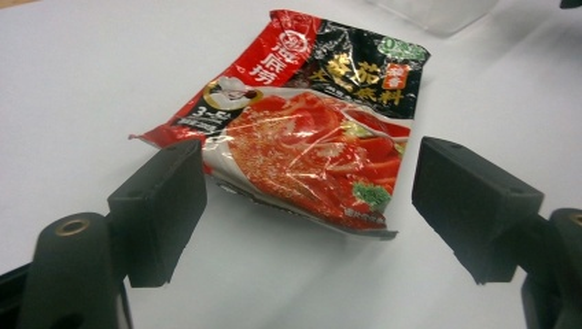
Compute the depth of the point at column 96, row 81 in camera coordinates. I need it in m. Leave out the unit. 0.251
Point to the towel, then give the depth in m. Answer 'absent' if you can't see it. absent
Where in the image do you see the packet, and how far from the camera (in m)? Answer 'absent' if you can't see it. column 312, row 137, 0.184 m
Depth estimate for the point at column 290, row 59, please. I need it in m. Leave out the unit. 0.254
